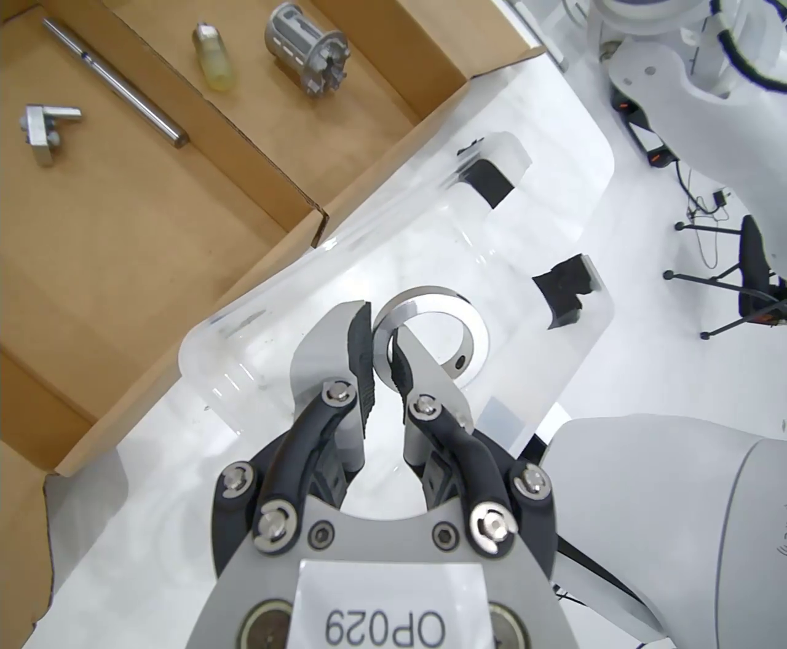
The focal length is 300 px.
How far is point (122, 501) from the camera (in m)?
0.19
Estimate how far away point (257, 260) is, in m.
0.24
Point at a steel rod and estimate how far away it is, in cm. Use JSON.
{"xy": [115, 84], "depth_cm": 20.3}
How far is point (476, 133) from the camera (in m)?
0.35
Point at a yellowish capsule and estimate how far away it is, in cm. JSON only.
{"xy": [214, 59], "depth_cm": 22.7}
